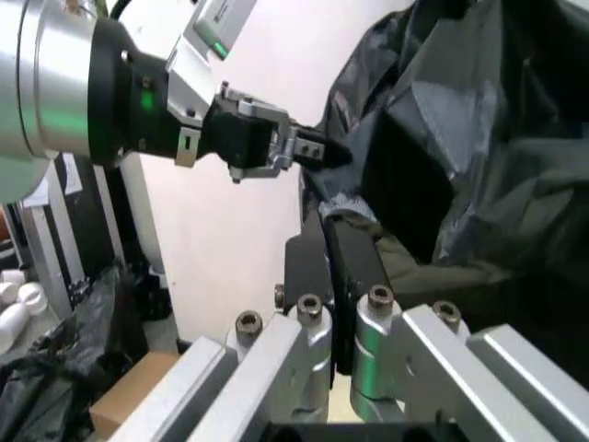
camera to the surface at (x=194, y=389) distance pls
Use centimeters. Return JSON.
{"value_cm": 6.5}
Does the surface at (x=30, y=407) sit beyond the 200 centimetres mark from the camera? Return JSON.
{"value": false}
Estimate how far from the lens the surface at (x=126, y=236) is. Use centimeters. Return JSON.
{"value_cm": 124.0}
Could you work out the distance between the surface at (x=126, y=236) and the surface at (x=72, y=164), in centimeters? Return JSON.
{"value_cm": 29.2}
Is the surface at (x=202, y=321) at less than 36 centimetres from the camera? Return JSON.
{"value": false}
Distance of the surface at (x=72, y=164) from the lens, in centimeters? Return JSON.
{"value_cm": 103.8}
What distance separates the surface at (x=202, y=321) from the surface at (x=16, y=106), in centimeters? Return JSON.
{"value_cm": 72.2}
